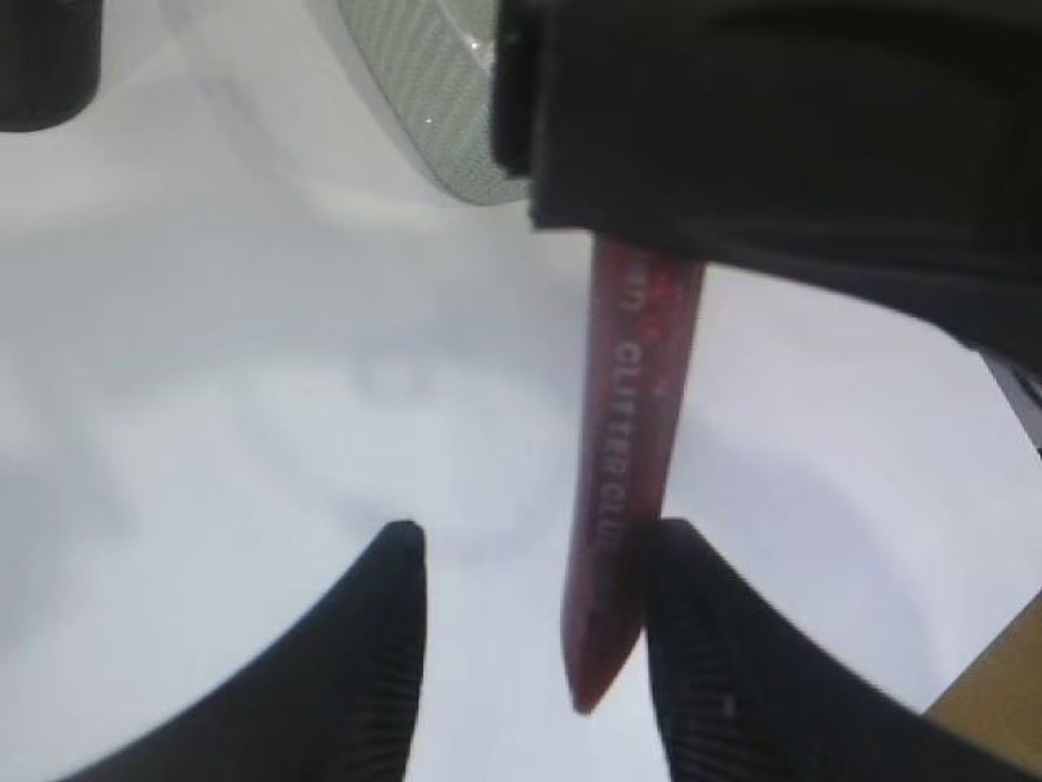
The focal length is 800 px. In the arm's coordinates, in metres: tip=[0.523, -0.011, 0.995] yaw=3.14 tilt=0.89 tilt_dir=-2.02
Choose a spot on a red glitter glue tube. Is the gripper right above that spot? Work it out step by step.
Red glitter glue tube: pixel (627, 491)
Spot straight below the gripper: (239, 662)
Error right in the picture ≈ 0.006 m
Error up in the picture ≈ 0.011 m
Picture right, in the arm's axes = (cos(yaw), sin(yaw)) = (cos(3.14), sin(3.14)) = (-1.000, 0.002)
Picture up, in the arm's axes = (-sin(yaw), cos(yaw)) = (-0.002, -1.000)
Move = error right × picture right + error up × picture up = 0.006 × (-1.000, 0.002) + 0.011 × (-0.002, -1.000) = (-0.006, -0.011) m
Goal = tip + move = (0.523, -0.011) + (-0.006, -0.011) = (0.517, -0.022) m
Distance to move = √((-0.006)² + (-0.011)²) = 0.013 m
Lined up (within 0.02 m)? 0.013 < 0.02, so yes
